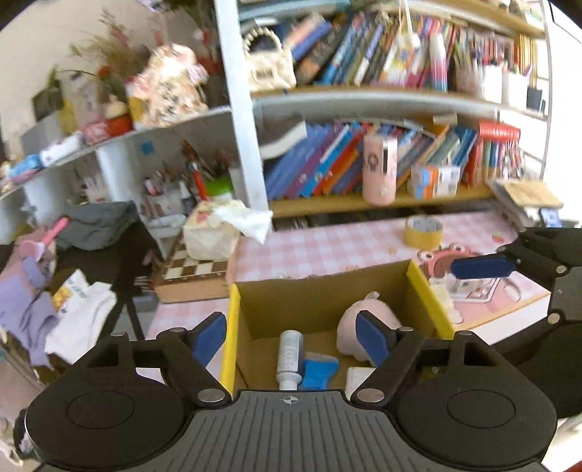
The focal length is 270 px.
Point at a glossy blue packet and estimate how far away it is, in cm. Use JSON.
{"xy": [319, 370], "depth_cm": 32.6}
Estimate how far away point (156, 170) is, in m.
0.792
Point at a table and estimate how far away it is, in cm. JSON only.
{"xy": [320, 247], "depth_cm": 58.3}
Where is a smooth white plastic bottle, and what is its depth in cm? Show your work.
Pixel: (290, 350)
Edge pixels: (277, 359), (304, 361)
Size in the image = √((304 − 277)² + (361 − 359)²) = 27 px
Physical size ≈ 3.4 cm
Distance from the camera = focal length × physical size / size in the image = 270 × 3.4 / 27 = 34.0 cm
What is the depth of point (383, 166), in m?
0.573
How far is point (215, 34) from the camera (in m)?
0.454
